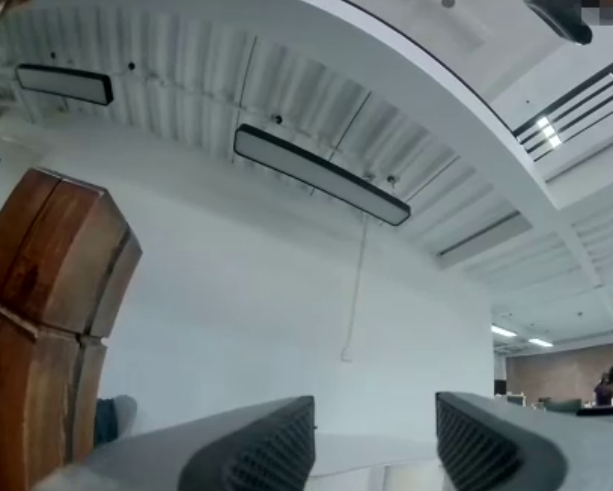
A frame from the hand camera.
How far off is the spot at (344,449) from whoever took this picture? (Unit: feet) A rough figure will do. Tell me briefly.
=> About 3 feet from the camera.
the depth at the spot at (274,226)? (Unit: feet) A rough figure will do. Tell me briefly.
=> It's 6 feet away.
Can you tell if the spot at (345,404) is more than 7 feet away from the camera?
=> No.
So how far away from us is the spot at (423,198) in this picture? (Unit: feet) A rough figure will do. Tell me briefly.
=> It's roughly 5 feet from the lens.
